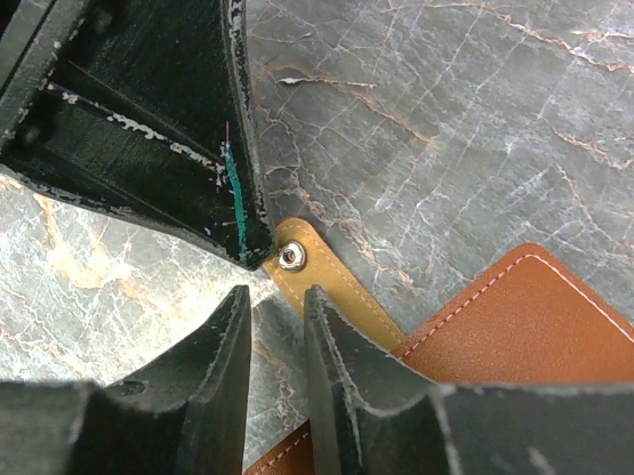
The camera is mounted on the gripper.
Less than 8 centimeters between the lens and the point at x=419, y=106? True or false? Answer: false
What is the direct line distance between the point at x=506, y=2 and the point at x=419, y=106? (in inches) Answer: 1.8
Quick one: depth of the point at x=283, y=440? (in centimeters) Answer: 13.7
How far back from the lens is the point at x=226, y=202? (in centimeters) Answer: 13.6
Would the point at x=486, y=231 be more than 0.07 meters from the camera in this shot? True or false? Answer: true
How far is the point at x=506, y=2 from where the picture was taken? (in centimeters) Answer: 16.6
